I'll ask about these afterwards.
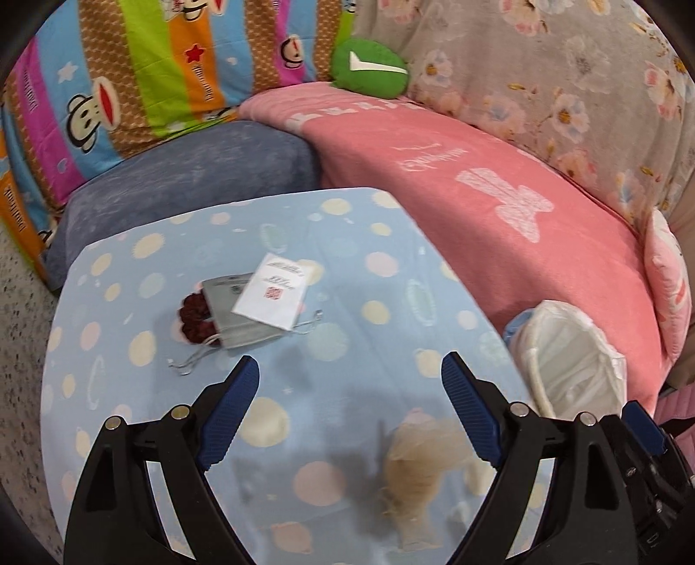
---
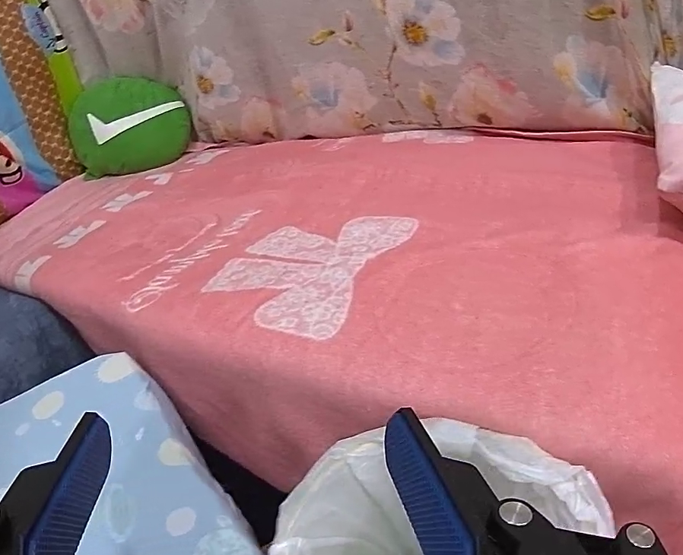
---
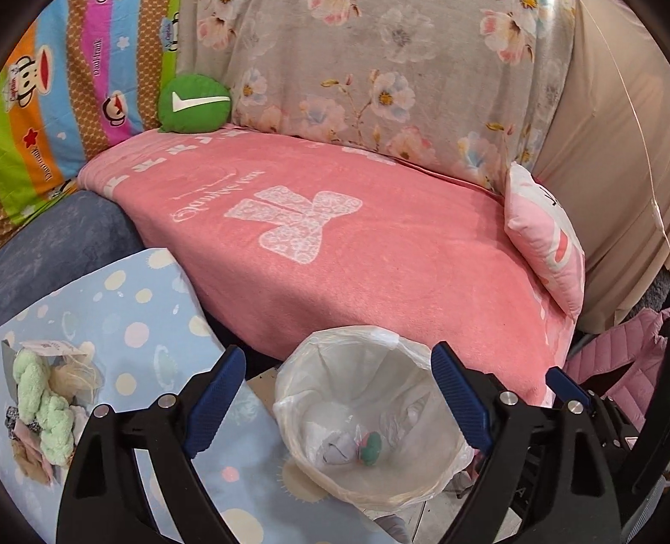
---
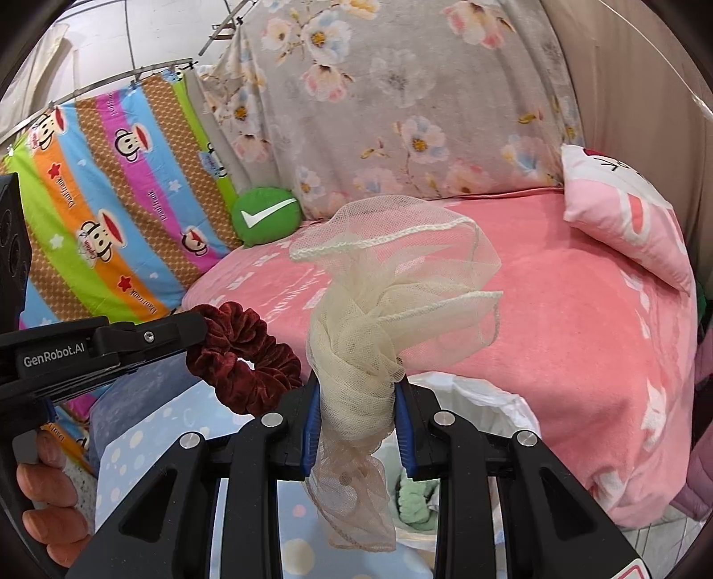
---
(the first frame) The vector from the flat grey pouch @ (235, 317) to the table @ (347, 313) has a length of 131 mm.
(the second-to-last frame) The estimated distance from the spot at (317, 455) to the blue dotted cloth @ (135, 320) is 365 mm.
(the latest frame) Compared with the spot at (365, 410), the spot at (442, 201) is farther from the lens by 820 mm.
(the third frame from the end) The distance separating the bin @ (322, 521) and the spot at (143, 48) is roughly 1275 mm.
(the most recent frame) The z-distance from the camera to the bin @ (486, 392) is 324 mm.
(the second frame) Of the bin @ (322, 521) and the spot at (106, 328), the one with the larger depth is the spot at (106, 328).
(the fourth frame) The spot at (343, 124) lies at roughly 875 mm from the camera.
